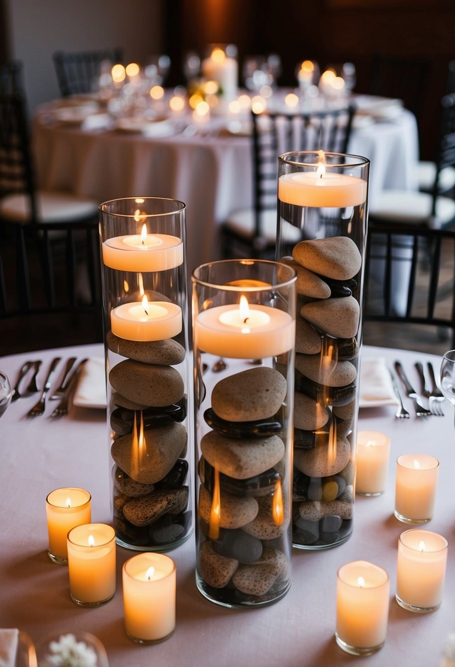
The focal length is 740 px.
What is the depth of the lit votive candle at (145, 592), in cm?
69.6
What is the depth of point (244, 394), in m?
0.702
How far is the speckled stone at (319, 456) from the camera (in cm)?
83.0
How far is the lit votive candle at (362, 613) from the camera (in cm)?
68.7
